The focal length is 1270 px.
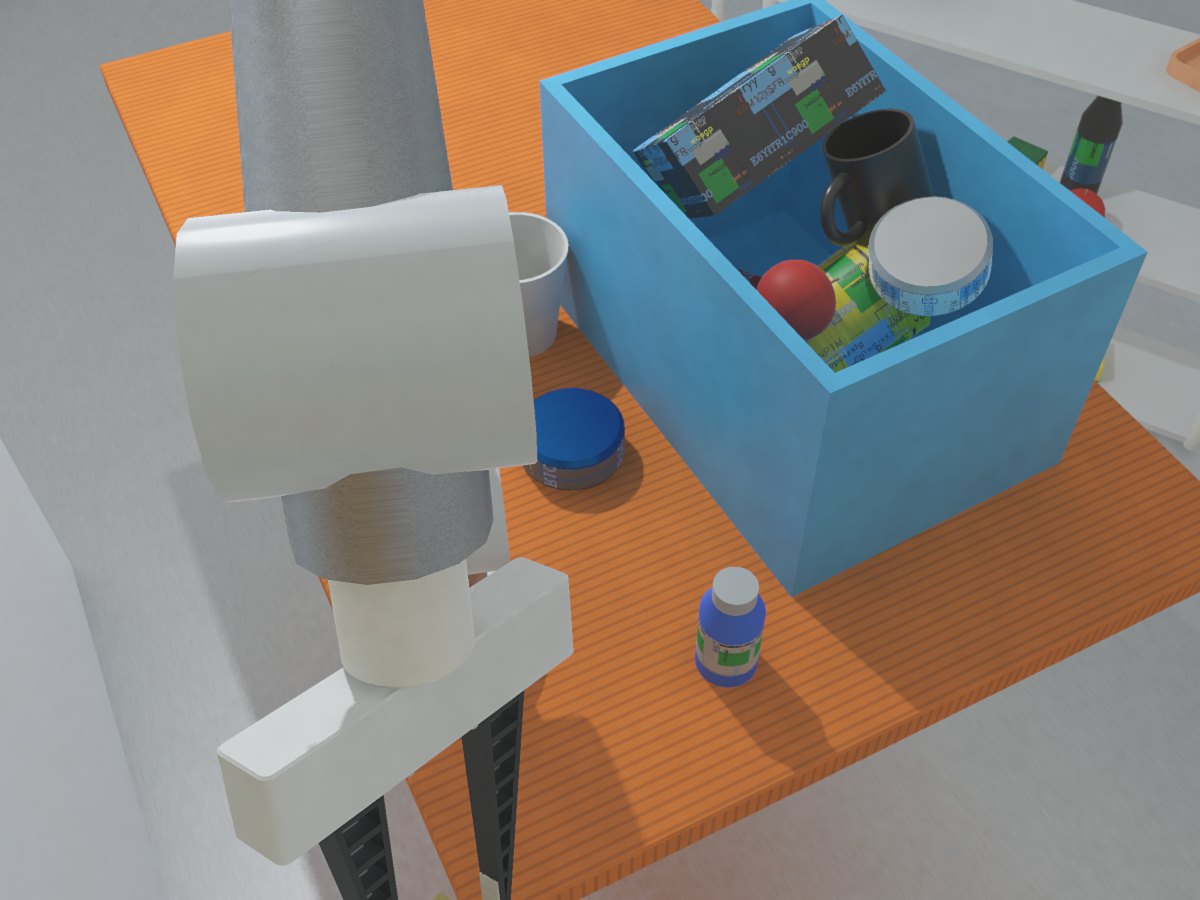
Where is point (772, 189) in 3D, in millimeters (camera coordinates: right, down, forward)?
(161, -244, 1189)

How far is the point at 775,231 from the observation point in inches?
47.16

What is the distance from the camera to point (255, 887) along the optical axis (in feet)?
5.234

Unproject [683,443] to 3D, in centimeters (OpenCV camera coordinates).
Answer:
(6.6, -0.5, 100.6)

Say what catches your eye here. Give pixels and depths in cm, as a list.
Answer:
- mug [873, 174]: 91.4 cm
- box [761, 119]: 94.0 cm

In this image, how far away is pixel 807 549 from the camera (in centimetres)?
89.4

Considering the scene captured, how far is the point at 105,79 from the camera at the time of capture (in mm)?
1378

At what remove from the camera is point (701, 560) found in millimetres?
956

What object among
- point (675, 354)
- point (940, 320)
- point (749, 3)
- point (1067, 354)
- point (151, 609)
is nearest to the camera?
point (1067, 354)

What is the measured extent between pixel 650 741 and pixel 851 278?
37.4cm

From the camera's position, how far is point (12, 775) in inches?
41.24

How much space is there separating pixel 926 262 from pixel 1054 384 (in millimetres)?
133

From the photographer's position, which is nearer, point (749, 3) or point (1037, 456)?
point (1037, 456)

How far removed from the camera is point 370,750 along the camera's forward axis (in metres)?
0.444

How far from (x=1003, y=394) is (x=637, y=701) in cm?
33.2

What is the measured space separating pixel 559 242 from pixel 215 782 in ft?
3.283

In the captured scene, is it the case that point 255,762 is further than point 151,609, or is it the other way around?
point 151,609

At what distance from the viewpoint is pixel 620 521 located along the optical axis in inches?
38.62
